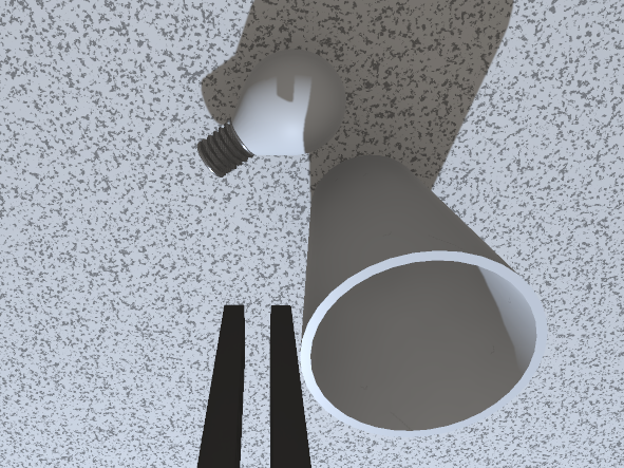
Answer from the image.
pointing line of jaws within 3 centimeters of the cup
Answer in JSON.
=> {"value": false}
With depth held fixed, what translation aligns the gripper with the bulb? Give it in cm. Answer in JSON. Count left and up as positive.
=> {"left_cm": -0.7, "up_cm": 4.0}
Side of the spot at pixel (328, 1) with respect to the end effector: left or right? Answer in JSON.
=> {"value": "right"}
